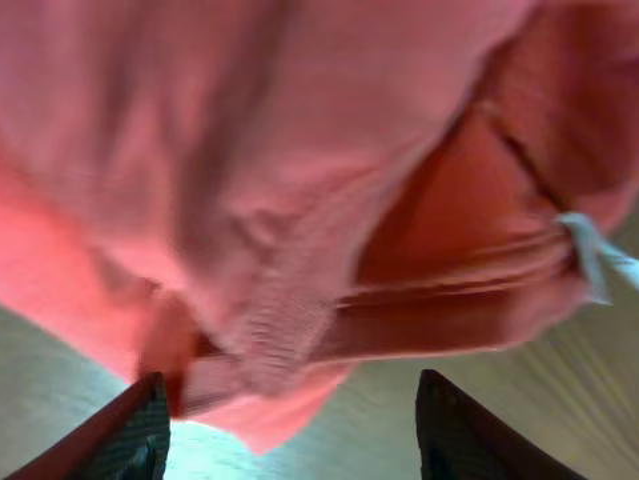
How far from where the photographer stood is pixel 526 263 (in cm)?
13.4

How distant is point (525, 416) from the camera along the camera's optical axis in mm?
280

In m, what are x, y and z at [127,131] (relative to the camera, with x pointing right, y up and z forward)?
(-0.042, 0.024, 0.092)

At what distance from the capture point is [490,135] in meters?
0.135

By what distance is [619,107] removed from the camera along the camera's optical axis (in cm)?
13.7

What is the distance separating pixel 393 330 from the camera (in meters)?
0.135

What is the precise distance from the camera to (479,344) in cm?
13.6

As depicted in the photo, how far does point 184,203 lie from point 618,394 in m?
0.336

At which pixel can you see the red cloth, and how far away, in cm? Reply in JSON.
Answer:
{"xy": [266, 187], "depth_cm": 9.7}

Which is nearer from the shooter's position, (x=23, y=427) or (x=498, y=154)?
(x=498, y=154)

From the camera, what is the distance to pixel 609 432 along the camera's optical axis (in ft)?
1.073

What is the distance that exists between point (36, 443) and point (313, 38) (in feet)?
0.607

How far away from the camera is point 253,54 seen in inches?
3.66

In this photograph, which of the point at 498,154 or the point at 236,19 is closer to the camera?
the point at 236,19

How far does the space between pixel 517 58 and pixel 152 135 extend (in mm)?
109

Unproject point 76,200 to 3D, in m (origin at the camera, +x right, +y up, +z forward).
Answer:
(-0.055, 0.009, 0.095)

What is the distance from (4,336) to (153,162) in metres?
0.103

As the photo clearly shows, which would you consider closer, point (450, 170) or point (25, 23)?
point (25, 23)
